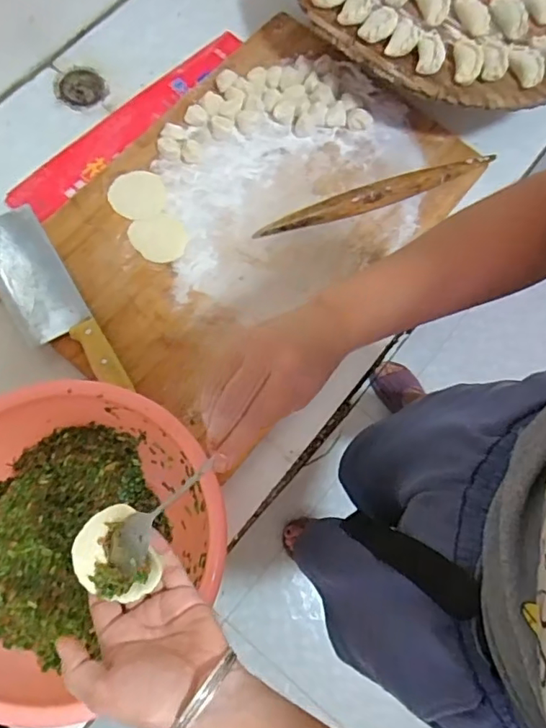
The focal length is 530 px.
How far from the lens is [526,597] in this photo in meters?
0.32

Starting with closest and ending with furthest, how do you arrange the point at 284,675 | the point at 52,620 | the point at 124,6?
1. the point at 52,620
2. the point at 124,6
3. the point at 284,675

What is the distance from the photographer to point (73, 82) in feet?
2.45

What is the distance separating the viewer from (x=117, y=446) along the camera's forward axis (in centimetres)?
57.2

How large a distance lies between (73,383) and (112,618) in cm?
24.3

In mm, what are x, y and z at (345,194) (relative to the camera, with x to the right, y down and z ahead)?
(88, -211, 677)

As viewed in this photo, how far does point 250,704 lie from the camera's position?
1.009ft

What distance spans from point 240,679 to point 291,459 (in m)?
0.32

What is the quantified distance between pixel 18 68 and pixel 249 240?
423mm

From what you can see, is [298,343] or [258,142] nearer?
[298,343]

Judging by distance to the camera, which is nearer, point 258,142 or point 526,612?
point 526,612

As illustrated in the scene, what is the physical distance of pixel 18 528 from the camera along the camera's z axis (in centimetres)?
51.5

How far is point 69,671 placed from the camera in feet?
1.04

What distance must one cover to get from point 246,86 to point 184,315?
0.33 meters

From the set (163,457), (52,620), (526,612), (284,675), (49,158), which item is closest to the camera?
(526,612)

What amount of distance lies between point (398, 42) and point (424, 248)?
1.252ft

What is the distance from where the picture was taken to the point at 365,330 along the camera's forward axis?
0.39m

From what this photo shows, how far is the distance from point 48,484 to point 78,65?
590 millimetres

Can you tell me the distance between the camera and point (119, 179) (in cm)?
66.8

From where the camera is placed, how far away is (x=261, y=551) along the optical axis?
1.26m

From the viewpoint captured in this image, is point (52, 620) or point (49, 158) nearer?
point (52, 620)

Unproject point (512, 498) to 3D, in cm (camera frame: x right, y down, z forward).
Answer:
(15.7, 8.9, 35.6)

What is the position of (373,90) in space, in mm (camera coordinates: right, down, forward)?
(137, -380, 757)
